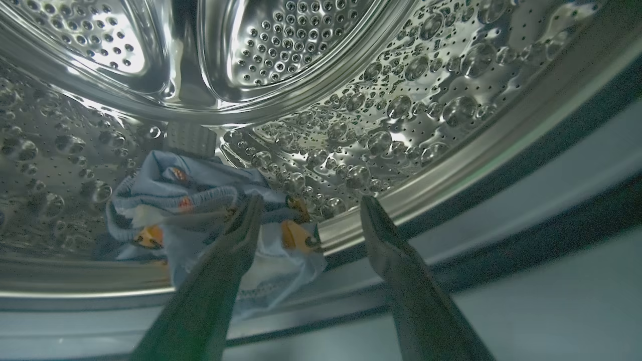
> How much distance separates the camera from point [579, 296]?
0.145 m.
> How much distance separates the camera from point [589, 302]?
0.141 m.
> How much distance separates the camera from point [586, 275]?
0.144 m.
> How much distance separates the camera from point [587, 303]?
0.142 m.
> In the actual world, point [579, 296] is how far from point [589, 302]?
0.006 m.
